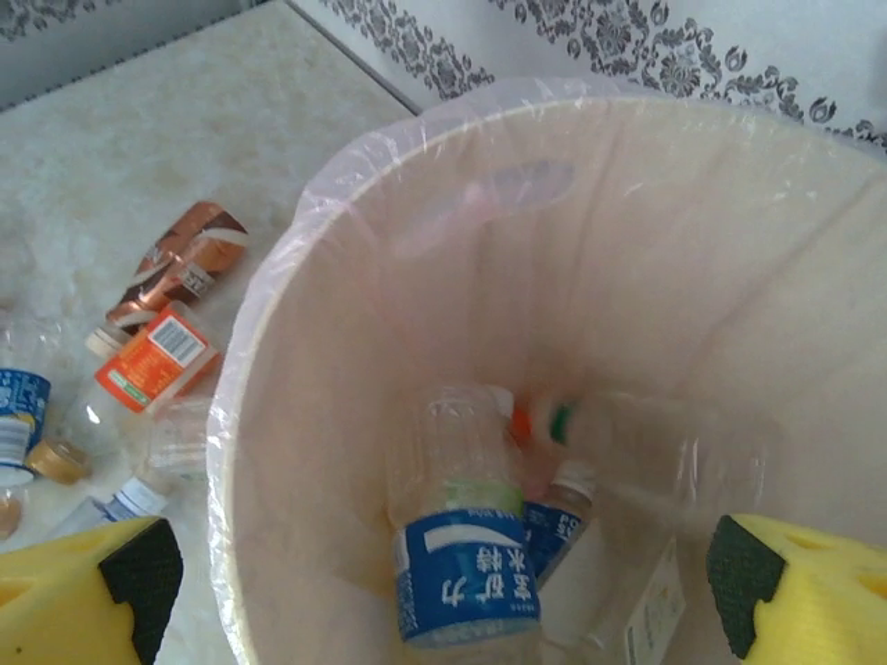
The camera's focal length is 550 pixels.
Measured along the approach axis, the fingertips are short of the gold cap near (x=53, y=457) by 25.4 cm.
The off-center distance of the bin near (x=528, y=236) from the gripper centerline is 4.0 cm right.
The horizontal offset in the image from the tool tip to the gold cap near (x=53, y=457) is 28.9 cm left.
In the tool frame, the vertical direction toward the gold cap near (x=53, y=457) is down.
